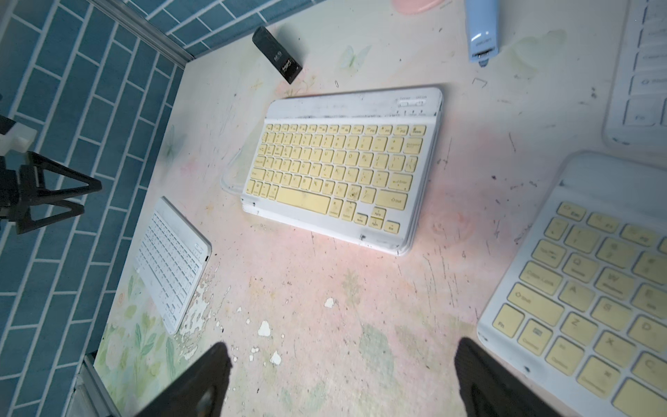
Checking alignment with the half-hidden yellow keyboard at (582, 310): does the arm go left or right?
That's right.
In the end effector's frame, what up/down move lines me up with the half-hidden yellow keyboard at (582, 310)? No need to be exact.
Move the gripper 3 centimeters down.
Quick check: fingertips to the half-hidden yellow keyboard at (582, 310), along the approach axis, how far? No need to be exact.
That'd be 5 centimeters.
